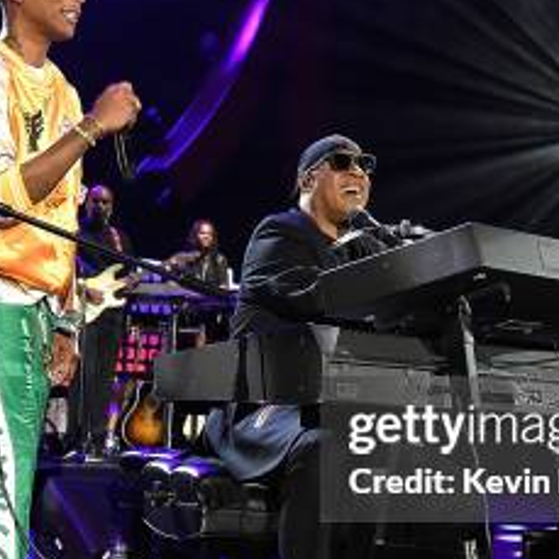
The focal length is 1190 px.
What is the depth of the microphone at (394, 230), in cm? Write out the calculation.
Opposite edges: (350, 219), (430, 234)
True size across the line of sight ≈ 20.7 cm
Size in pixels = √((430 - 350)² + (234 - 219)²) = 81 px
Depth = focal length · true size / size in pixels = 1190 · 20.7 / 81 = 304.1 cm
